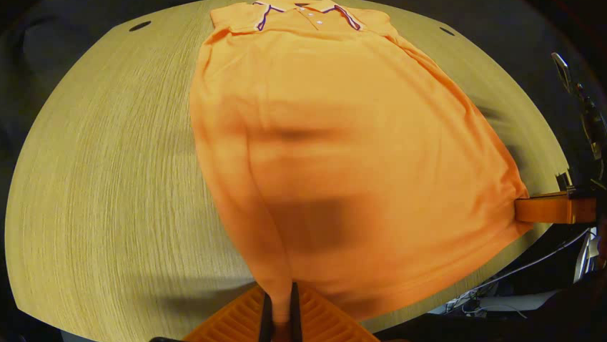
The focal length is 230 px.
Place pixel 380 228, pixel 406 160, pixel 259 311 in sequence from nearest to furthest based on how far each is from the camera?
pixel 259 311 → pixel 380 228 → pixel 406 160

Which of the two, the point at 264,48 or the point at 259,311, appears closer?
the point at 259,311

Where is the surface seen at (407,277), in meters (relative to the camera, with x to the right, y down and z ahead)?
(0.078, 0.084, 0.137)

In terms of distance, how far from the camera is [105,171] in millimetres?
149

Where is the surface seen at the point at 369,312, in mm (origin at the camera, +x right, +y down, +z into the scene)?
(49, 108, 125)

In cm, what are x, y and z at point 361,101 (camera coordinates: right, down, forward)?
(5.7, -7.7, 20.8)

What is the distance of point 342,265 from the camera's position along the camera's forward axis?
0.448 feet

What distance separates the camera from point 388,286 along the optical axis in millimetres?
133

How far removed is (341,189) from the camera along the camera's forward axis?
0.522 feet

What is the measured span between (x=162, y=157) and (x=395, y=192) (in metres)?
0.188

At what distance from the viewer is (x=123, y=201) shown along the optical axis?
0.139m

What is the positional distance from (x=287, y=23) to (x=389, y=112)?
0.246 meters

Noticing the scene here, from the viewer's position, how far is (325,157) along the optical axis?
17.0 cm

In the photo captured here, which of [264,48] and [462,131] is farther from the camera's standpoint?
[264,48]

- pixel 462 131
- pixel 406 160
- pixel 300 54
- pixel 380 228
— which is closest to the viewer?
pixel 380 228

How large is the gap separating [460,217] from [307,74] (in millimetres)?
213

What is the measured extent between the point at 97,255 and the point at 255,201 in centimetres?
14.3

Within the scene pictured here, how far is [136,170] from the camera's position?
153 mm

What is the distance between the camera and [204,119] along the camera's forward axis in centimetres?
18.0

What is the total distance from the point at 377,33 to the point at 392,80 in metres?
0.157

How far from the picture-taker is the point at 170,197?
147 millimetres

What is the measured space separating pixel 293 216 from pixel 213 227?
5.5 cm
